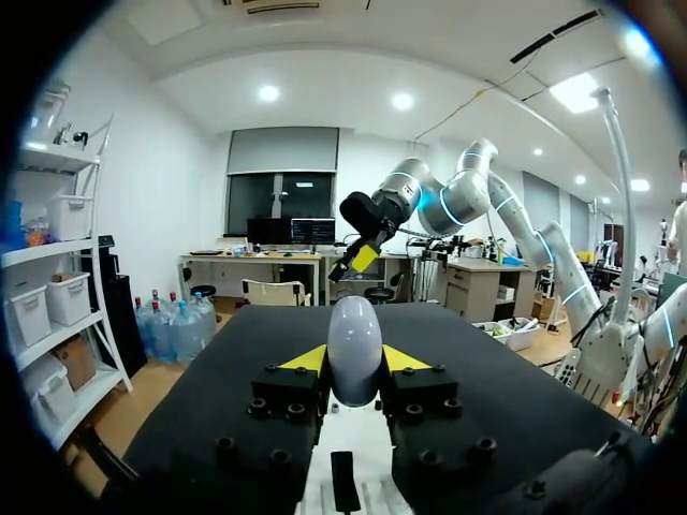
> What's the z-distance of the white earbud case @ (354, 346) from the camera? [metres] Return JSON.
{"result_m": 0.09}
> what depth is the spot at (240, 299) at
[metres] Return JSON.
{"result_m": 2.71}
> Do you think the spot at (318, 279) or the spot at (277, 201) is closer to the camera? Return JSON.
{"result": "spot at (318, 279)"}
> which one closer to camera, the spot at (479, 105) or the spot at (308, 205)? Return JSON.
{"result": "spot at (479, 105)"}
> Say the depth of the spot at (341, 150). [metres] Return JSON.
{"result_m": 2.79}
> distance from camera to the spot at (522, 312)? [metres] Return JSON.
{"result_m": 1.81}
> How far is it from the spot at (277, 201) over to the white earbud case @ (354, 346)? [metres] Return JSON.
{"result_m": 3.06}
